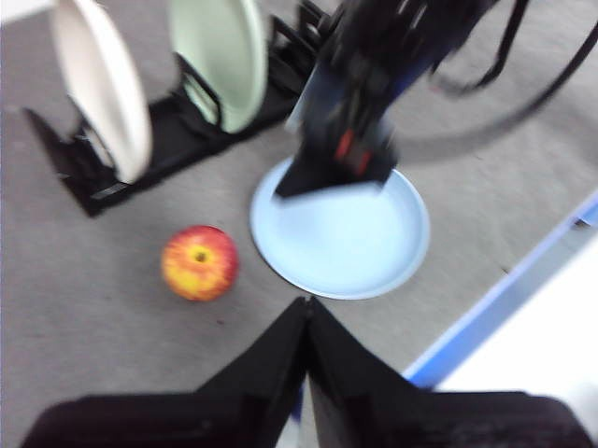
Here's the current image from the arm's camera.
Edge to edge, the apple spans 2.9in.
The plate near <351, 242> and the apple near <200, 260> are 6.7in apart.
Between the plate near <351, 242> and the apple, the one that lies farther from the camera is the plate.
